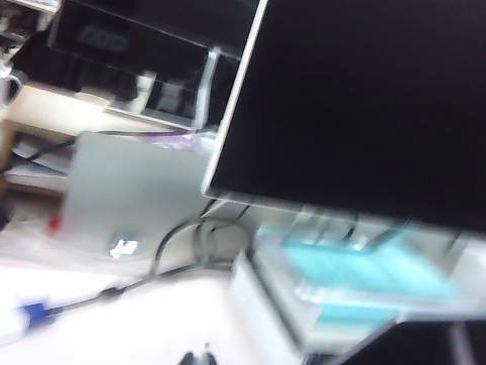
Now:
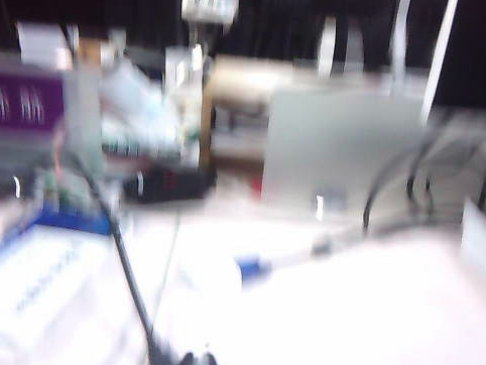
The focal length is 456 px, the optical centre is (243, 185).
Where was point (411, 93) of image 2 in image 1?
[205, 156]
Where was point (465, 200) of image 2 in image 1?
[240, 246]
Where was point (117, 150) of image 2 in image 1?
out of view
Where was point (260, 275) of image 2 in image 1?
[46, 322]
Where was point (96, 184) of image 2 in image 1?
out of view
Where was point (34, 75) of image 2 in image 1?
out of view
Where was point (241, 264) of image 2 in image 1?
[29, 310]
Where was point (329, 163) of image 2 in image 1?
[129, 207]
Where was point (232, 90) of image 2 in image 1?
[38, 123]
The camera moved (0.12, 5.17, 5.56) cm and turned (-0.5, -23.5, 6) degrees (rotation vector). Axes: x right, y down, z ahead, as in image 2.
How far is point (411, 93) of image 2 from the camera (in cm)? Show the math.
Match in image 1: (205, 156)
Lens distortion: small
Corrected for the turn = (205, 156) rotated by (0.5, 23.5, -6) degrees = (394, 144)
Parallax in y = 144 - 93 = 51 px
Pixels from centre = 144 - 185 = -41 px
Depth = (focal length × move down - pixels from centre × move ahead) / parallax = (456 × 5.17 - (-41) × 5.56) / 51 = (2357.52 - (-227.96)) / 51 = 2585.48 / 51 = 50.7 cm
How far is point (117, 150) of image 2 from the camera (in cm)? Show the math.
Match in image 1: out of view, so can't triangulate
Estimated depth ≈ 58.0 cm
